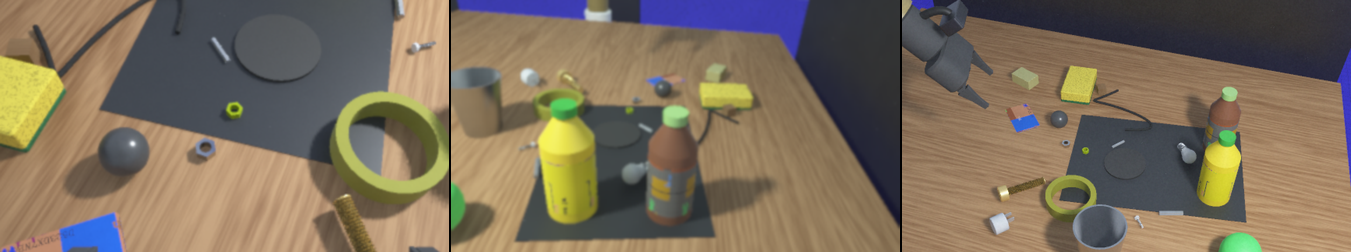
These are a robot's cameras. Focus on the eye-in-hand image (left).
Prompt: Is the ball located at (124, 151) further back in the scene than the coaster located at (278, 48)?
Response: nope

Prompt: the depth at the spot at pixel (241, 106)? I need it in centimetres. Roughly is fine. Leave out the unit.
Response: 39

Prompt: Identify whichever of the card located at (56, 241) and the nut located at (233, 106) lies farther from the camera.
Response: nut

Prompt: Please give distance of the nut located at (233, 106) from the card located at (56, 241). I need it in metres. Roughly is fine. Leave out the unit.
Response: 0.18

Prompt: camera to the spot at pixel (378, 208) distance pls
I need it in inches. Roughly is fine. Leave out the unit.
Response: 13

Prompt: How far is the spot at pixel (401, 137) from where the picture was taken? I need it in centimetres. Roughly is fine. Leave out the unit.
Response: 37

